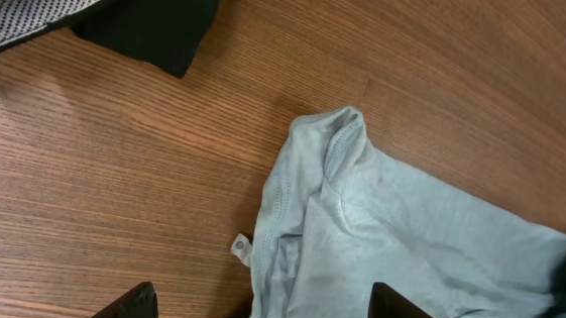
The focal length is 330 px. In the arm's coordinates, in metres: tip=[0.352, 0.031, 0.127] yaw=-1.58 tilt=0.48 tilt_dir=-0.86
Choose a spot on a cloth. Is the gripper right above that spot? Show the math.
Cloth: pixel (364, 222)
Spot straight below the gripper: (188, 203)
Error right in the picture ~ 0.151 m
Error up in the picture ~ -0.028 m
Picture right, in the arm's axes = (cos(yaw), sin(yaw)) = (cos(-1.58), sin(-1.58)) = (-0.009, -1.000)
Picture up, in the arm's axes = (-sin(yaw), cos(yaw)) = (1.000, -0.009)
Move = error right * picture right + error up * picture up = 0.151 * (-0.009, -1.000) + (-0.028) * (1.000, -0.009) = (-0.029, -0.151) m
Target = tip + move = (0.352, 0.031) + (-0.029, -0.151) = (0.323, -0.120) m
Distance to move = sqrt((-0.029)**2 + (-0.151)**2) = 0.154 m
Lined up (within 0.02 m)? 0.154 >= 0.02, so no
